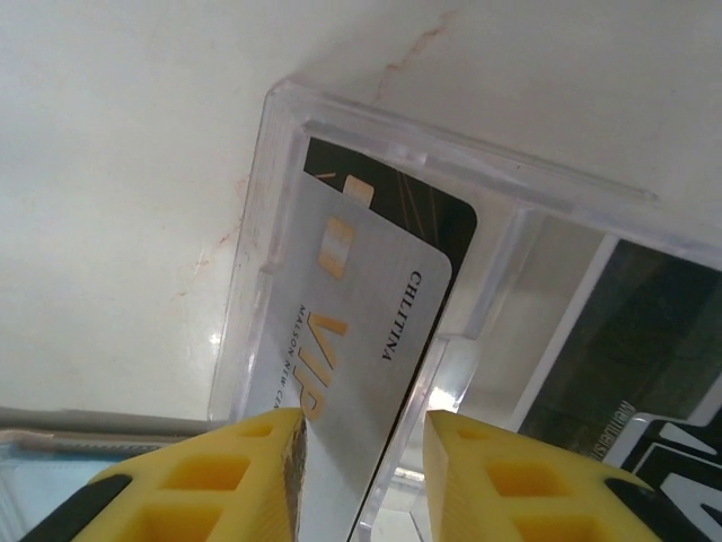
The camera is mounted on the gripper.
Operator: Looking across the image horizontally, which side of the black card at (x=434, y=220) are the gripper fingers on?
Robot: left
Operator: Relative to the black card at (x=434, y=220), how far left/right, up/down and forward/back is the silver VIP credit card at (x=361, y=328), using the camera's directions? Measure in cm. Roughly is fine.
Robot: left: 1 centimetre, down: 2 centimetres and forward: 1 centimetre
